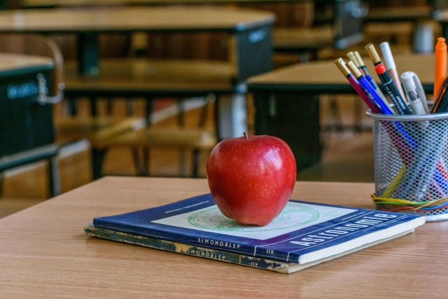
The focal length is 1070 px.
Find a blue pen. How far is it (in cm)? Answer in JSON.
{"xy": [379, 102], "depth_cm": 104.4}
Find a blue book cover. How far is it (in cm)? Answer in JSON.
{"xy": [267, 240], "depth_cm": 93.4}
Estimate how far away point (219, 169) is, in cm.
97.4
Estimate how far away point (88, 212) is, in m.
1.115
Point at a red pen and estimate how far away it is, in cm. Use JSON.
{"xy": [356, 85], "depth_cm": 104.1}
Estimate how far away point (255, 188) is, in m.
0.965
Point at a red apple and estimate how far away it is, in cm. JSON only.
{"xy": [252, 178], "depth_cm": 96.3}
